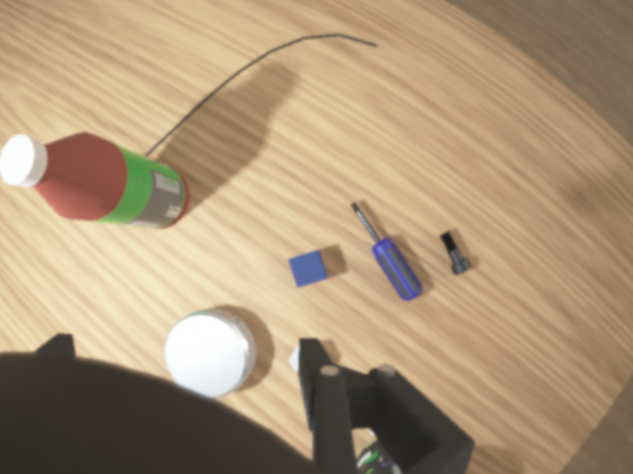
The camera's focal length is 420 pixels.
how should the end effector move to reach the point at (146, 165), relative to itself
Reply in plain English.
Move 66 millimetres to the left, 62 millimetres up and 218 millimetres forward.
Sideways, where's the block near (308, 268) compared to the fingertips? Reply in plain English.
Roughly 70 millimetres to the right.
Teleop check: in the wrist view, should I jog up or down to line up with the bottle near (97, 180), and how far? Reply in plain English.
52 millimetres up in the tool frame.
Is the bolt near (454, 254) left or right of the robot hand? Reply in plain English.
The bolt near (454, 254)? right.
if the hand moves 300 millimetres straight ahead, does it still fall short of the bolt near (454, 254)
no
Would the gripper still be short of the point at (437, 294) after advancing 100 millimetres in the direction it points?
yes
The bottle near (97, 180) is how far from the camera? Reply in plain English.
264 millimetres from the camera.
In the approach direction, what's the distance between the fingertips and the screwdriver near (392, 261)? Reply in plain English.
Roughly 221 millimetres.
